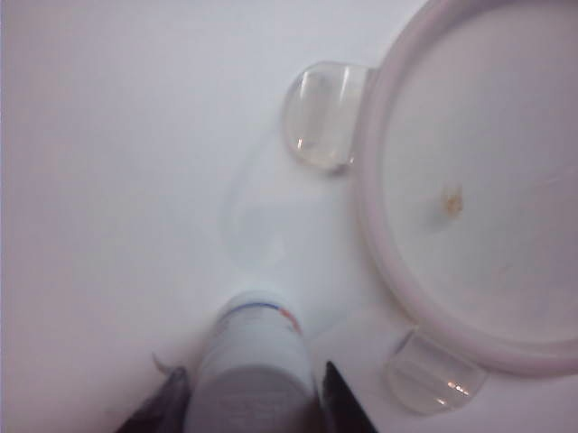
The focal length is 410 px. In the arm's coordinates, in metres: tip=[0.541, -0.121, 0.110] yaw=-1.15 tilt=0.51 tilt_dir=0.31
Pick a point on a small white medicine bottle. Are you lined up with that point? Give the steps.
Small white medicine bottle: at (258, 362)
Where the gripper would land: (256, 381)
Offset right in the image ≈ 0.001 m
Offset up in the image ≈ 0.004 m
Image right, in the arm's axes = (cos(yaw), sin(yaw)) = (cos(-1.15), sin(-1.15)) = (0.408, -0.913)
Image up, in the arm's axes = (-sin(yaw), cos(yaw)) = (0.913, 0.408)
Move = offset right * image right + offset up * image up = 0.001 * (0.408, -0.913) + 0.004 * (0.913, 0.408) = (0.004, 0.001) m
New position = tip + move = (0.541, -0.121) + (0.004, 0.001) = (0.545, -0.120) m
Distance to move = sqrt(0.004^2 + 0.001^2) = 0.004 m
Lined up (within 0.02 m)? 0.004 < 0.02, so yes
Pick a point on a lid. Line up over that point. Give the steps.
Lid: at (470, 180)
Where the gripper would land: (256, 381)
Offset right in the image ≈ 0.078 m
Offset up in the image ≈ 0.054 m
Image right, in the arm's axes = (cos(yaw), sin(yaw)) = (cos(-1.15), sin(-1.15)) = (0.408, -0.913)
Image up, in the arm's axes = (-sin(yaw), cos(yaw)) = (0.913, 0.408)
Move = offset right * image right + offset up * image up = 0.078 * (0.408, -0.913) + 0.054 * (0.913, 0.408) = (0.081, -0.049) m
New position = tip + move = (0.541, -0.121) + (0.081, -0.049) = (0.622, -0.170) m
Distance to move = sqrt(0.081^2 + (-0.049)^2) = 0.095 m
Already lined up (within 0.02 m)? 0.095 >= 0.02, so no
